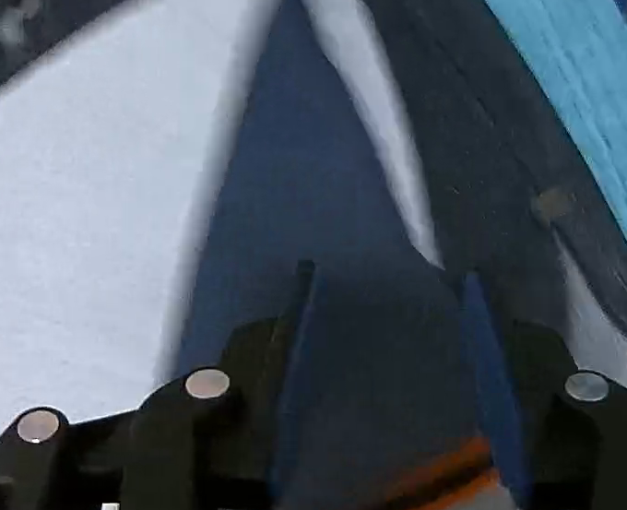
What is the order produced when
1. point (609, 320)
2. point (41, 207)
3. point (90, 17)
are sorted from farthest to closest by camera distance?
point (90, 17)
point (41, 207)
point (609, 320)

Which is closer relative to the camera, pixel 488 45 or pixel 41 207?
pixel 488 45

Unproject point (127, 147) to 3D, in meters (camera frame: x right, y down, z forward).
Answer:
(-0.078, -0.042, 0.225)

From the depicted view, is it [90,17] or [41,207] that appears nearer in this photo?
[41,207]

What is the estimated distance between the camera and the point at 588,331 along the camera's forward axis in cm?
16.9

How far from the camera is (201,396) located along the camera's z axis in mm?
82

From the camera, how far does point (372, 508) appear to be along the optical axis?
177 mm

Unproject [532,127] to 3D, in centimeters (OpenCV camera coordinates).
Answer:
(7.6, -4.3, 18.2)

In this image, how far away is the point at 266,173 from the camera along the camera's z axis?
0.200m

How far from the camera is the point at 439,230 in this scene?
19.6 cm

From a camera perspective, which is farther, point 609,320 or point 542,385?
point 609,320

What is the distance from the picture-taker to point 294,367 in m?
0.094

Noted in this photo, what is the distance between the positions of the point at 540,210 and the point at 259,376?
0.414 feet

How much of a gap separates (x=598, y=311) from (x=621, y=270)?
0.050 feet

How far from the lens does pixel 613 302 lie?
0.538ft

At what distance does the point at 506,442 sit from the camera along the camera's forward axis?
8.0 centimetres

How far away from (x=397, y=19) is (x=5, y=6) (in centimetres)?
32.5

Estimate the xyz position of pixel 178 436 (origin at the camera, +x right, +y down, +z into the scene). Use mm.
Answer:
(-19, 25, 74)

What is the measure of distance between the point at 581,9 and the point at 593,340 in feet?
0.427

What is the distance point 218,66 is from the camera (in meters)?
0.209

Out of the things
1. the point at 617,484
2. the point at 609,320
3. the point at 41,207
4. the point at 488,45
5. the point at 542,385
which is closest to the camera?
the point at 617,484

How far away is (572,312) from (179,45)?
0.181 metres

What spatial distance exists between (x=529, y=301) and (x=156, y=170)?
0.148 metres
